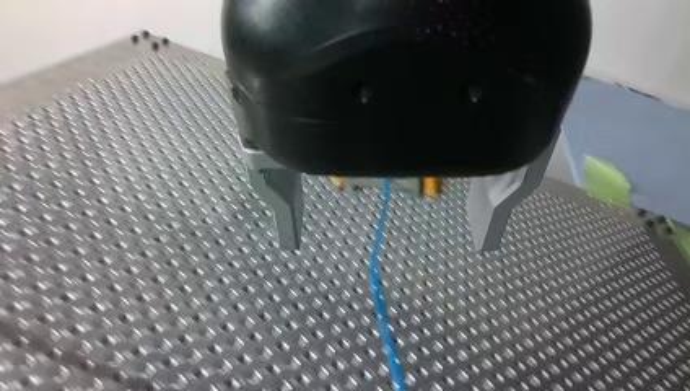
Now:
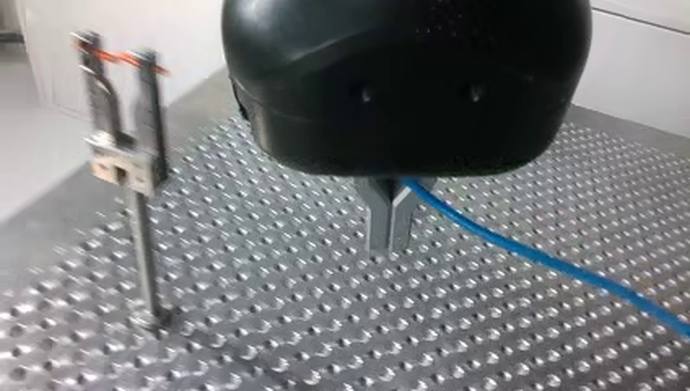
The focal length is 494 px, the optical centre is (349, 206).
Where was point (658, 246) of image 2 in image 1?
[440, 240]
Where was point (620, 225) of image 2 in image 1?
[412, 222]
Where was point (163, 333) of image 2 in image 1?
out of view
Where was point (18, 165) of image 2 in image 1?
out of view
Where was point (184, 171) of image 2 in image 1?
out of view
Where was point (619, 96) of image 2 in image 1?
hidden
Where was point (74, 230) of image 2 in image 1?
out of view
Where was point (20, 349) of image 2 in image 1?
out of view
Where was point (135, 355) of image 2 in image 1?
out of view
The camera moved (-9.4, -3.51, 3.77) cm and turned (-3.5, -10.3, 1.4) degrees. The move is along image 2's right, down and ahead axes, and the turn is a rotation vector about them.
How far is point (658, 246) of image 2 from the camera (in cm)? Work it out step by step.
Same point in image 1: (440, 240)
Lens distortion: small
With the camera's turn undone = (440, 240) rotated by (3.5, 10.3, -1.4) degrees = (536, 207)
Shift in x = 536 - 658 = -122 px
Pixels from centre = 536 - 349 = 187 px
Depth = (focal length * move right - pixels from centre * move ahead) / shift = (494 * (-9.4) - 187 * 3.77) / (-122) = (-4643.6 - 704.99) / (-122) = -5348.59 / (-122) = 43.8 cm
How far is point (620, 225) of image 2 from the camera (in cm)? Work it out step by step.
Same point in image 1: (412, 222)
Lens distortion: small
With the camera's turn undone = (412, 222) rotated by (3.5, 10.3, -1.4) degrees = (505, 189)
Shift in x = 505 - 620 = -115 px
Pixels from centre = 505 - 349 = 156 px
Depth = (focal length * move right - pixels from centre * move ahead) / shift = (494 * (-9.4) - 156 * 3.77) / (-115) = (-4643.6 - 588.12) / (-115) = -5231.72 / (-115) = 45.5 cm
